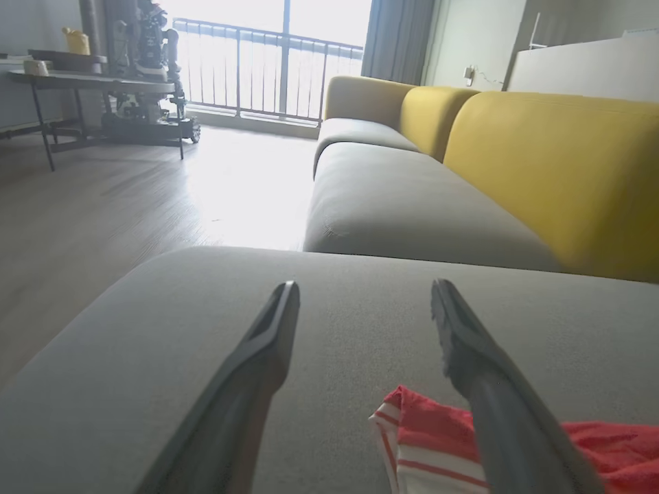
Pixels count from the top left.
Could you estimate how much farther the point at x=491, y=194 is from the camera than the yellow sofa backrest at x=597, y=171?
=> around 44.7 centimeters
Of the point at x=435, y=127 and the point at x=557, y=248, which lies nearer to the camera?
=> the point at x=557, y=248
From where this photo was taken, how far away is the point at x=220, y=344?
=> around 32.0 centimeters
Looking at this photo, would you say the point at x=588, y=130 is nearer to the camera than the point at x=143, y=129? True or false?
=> true
